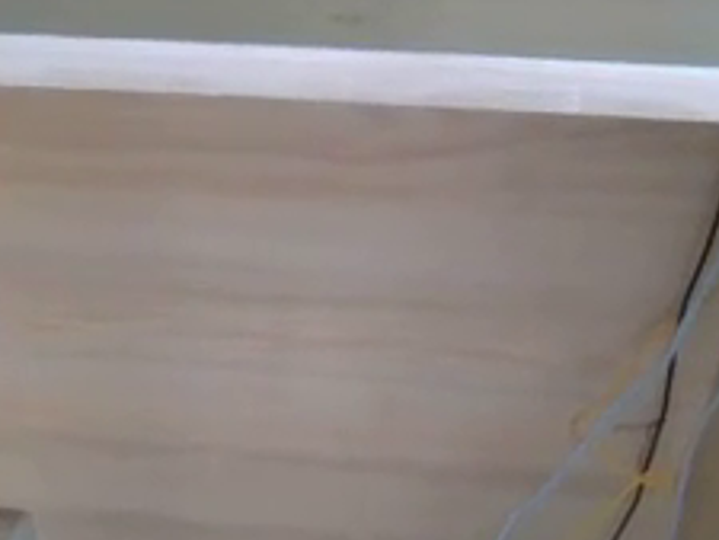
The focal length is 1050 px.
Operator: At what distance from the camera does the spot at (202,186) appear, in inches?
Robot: 34.3 inches
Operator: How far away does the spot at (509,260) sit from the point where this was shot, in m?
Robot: 0.890 meters
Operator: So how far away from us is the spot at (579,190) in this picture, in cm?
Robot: 85.2 centimeters
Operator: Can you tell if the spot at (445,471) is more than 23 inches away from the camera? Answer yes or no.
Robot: yes
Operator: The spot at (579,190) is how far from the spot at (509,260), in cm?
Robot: 8.4 centimeters
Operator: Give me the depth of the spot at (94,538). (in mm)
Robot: 1114 millimeters
